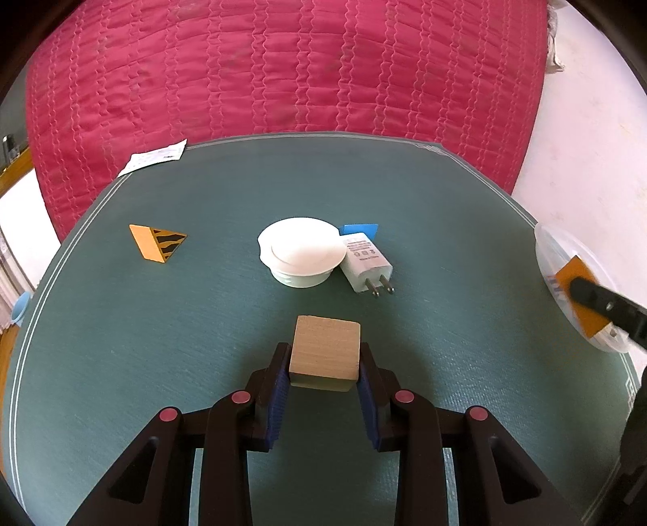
[request] Horizontally in the camera view, the space between the pale wooden cube at <324, 360> and the paper slip lies on which side of the paper slip, left or right?
[reply] Right
[request] Shove the paper slip away from the pale wooden cube at <324, 360>: does it go left or right in this picture?
[reply] Left
[request] Were the two exactly the same model, which would appear bigger in this gripper's view, the pale wooden cube at <324, 360> or the paper slip?
[reply] The pale wooden cube
